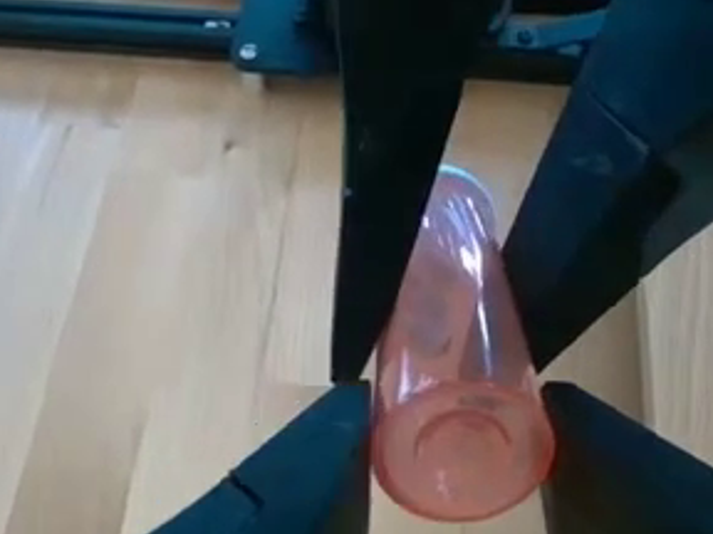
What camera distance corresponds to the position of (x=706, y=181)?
11.4 centimetres

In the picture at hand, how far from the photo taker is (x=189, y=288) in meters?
0.379

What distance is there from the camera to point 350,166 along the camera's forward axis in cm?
11.7

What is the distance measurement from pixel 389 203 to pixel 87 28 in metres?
0.380

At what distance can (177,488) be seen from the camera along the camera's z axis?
13.10 inches

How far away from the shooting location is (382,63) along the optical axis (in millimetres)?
107

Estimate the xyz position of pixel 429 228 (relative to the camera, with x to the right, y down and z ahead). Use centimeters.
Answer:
(1.3, -0.7, 13.8)

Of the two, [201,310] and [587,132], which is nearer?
[587,132]

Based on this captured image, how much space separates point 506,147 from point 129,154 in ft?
0.642

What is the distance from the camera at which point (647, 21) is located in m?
0.128

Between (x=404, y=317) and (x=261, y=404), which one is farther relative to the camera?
(x=261, y=404)

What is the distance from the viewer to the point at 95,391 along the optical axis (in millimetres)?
353

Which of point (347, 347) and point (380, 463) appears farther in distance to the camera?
point (347, 347)

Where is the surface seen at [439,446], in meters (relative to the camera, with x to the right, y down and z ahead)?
(0.010, 0.022, 0.098)

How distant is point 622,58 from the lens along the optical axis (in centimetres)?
13.1

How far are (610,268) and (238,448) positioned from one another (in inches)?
9.72

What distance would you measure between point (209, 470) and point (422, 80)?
0.864 ft

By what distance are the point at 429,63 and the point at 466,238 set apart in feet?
0.124

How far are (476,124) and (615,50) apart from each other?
29.6cm

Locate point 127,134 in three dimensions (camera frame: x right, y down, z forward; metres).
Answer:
(-0.120, -0.069, 0.426)

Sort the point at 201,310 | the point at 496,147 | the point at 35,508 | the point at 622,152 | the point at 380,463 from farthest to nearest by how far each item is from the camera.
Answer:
the point at 496,147 > the point at 201,310 > the point at 35,508 > the point at 622,152 > the point at 380,463

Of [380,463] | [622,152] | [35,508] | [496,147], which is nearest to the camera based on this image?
[380,463]

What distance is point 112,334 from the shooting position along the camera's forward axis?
0.367 metres
